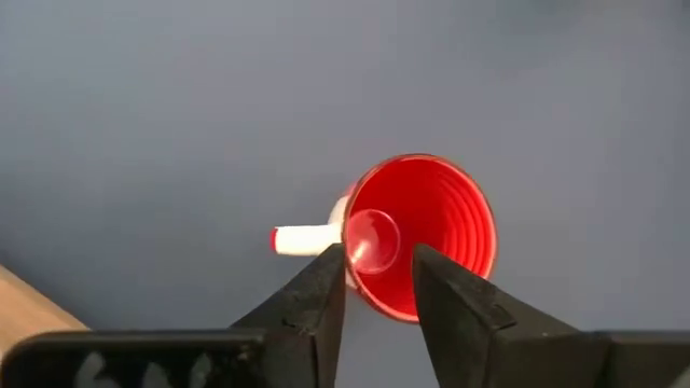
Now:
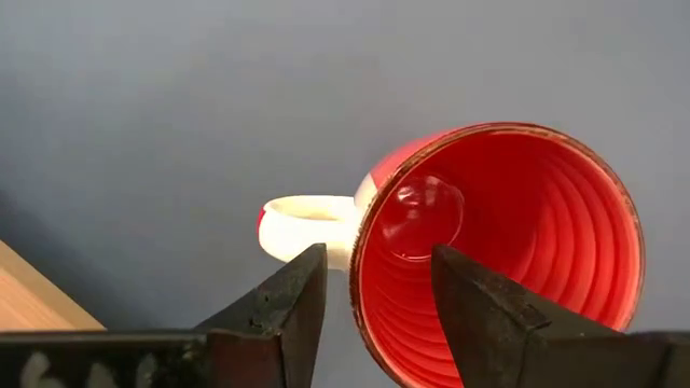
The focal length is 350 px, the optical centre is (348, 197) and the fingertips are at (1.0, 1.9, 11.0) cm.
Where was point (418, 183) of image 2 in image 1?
[362, 213]
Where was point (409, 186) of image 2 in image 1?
[360, 218]
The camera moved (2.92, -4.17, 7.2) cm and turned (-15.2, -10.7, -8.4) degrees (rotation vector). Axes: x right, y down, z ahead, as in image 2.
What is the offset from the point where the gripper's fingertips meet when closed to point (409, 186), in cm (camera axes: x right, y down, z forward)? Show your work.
Same point in image 1: (360, 218)
Lens distortion: small
Corrected for the turn = (360, 218) rotated by (15.2, 10.7, 8.4) degrees = (431, 130)
Parallax in y = 130 - 186 = -56 px
Pixels from centre = 130 - 197 = -67 px
Depth = (focal length * move down - pixels from centre * move ahead) / parallax = (350 * (-4.17) - (-67) * 7.2) / (-56) = (-1459.5 - (-482.4)) / (-56) = -977.1 / (-56) = 17.4 cm
Right of the camera = (x - centre x) * depth / focal length = (409 - 348) * 17.4 / 350 = 3.0 cm
Down from the camera = (y - centre y) * depth / focal length = (186 - 197) * 17.4 / 350 = -0.5 cm
From the fingertips = (right, down, depth) - fingertips = (3.0, -0.5, 17.4) - (1.0, 1.9, 11.0) = (2.0, -2.4, 6.4) cm
Between the fingers? no
